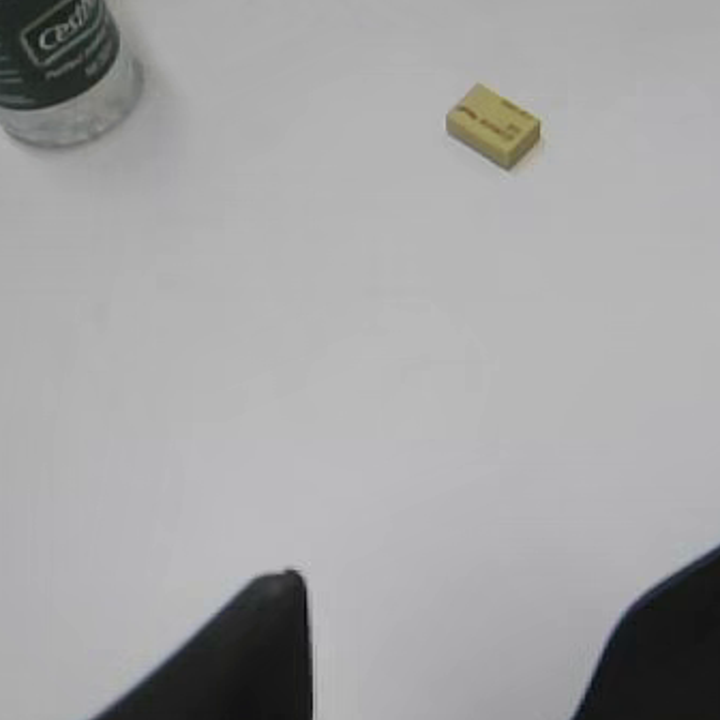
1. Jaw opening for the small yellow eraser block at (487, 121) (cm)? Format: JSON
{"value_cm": 2.3}
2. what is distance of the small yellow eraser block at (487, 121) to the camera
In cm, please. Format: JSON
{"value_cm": 40.3}
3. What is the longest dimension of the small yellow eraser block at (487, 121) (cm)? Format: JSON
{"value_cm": 3.3}
